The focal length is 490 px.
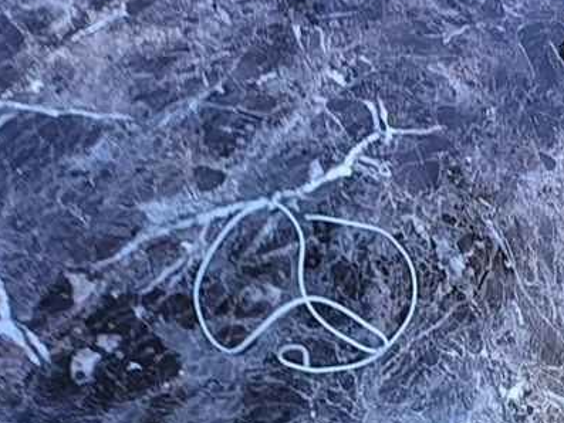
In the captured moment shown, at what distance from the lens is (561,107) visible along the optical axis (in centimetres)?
36.3

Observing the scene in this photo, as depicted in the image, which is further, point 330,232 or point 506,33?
point 506,33

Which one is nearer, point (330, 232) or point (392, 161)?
point (330, 232)

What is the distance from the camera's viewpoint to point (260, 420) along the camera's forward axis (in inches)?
7.99

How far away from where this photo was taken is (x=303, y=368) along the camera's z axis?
0.213 metres

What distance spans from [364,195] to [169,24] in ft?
0.535

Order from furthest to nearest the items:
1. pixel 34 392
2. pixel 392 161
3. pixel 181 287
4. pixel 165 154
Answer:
1. pixel 392 161
2. pixel 165 154
3. pixel 181 287
4. pixel 34 392

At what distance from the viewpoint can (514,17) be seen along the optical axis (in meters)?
0.405

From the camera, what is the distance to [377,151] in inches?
11.23

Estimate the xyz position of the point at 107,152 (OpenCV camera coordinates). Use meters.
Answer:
(-0.091, -0.032, 0.243)

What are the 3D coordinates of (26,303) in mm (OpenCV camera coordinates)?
(-117, 41, 200)

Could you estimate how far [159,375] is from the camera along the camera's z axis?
0.201 metres

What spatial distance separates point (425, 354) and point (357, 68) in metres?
0.185

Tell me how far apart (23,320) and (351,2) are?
0.307m

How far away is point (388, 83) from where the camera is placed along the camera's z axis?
12.36 inches

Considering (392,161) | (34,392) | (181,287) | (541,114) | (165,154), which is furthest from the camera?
(541,114)

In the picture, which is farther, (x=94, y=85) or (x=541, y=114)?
(x=541, y=114)

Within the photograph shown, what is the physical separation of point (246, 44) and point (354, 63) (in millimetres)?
72

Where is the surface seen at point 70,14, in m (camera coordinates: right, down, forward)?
(-0.135, -0.130, 0.279)

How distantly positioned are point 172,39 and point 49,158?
110mm

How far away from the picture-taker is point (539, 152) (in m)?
0.327

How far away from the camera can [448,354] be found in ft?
0.785

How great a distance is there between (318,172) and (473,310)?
0.380ft
